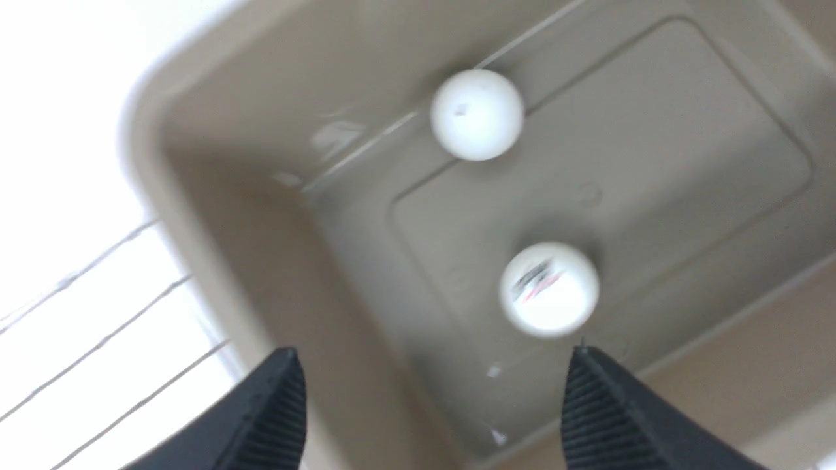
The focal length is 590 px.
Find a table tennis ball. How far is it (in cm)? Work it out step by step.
Pixel: (477, 115)
Opposite edges: (431, 114), (524, 114)
Size in the image = 524 - 431 = 93 px
Physical size ~ 3.9 cm
Distance from the camera = focal length * physical size / size in the image = 590 * 3.9 / 93 = 24.7 cm
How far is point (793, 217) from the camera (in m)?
0.248
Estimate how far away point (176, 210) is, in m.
0.194
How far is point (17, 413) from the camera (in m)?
0.294
